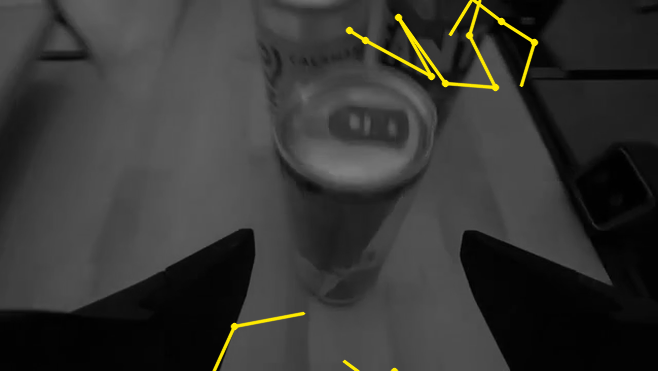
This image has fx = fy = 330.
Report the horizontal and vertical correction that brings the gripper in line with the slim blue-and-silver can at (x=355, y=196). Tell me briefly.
The move is 0.1 inches to the left and 0.8 inches up.
